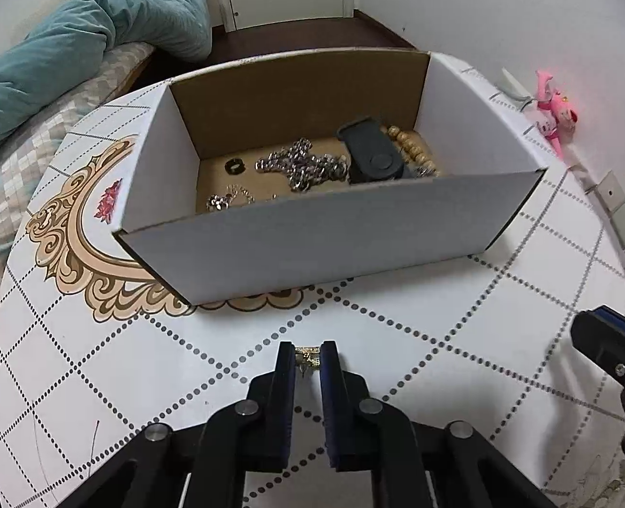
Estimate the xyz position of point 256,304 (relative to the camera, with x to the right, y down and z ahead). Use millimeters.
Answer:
(-29, 26, 149)

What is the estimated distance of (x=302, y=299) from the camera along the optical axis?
0.149 m

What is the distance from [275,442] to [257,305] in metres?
0.090

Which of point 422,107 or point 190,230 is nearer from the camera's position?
point 190,230

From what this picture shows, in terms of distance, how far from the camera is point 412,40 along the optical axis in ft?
3.840

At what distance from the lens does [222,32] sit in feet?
5.364

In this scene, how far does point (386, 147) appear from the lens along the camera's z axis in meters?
0.121

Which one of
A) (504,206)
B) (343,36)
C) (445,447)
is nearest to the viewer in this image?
(445,447)

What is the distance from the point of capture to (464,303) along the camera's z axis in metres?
0.144

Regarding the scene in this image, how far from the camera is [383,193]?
0.318 ft

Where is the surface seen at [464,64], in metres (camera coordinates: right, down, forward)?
(0.210, -0.266, 0.305)

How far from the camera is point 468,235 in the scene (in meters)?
0.137

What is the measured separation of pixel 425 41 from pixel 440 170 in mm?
1381

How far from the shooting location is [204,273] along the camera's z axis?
4.81 inches

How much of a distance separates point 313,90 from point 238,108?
0.168 ft

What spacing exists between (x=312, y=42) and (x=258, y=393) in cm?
180.1

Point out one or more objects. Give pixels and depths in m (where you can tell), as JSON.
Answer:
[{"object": "open white cardboard box", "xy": [326, 244], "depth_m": 0.121}, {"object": "table", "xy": [398, 331], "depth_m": 0.139}, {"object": "silver chain", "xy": [302, 169]}, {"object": "small dark ring", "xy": [234, 166]}]

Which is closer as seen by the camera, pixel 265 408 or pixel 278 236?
pixel 265 408
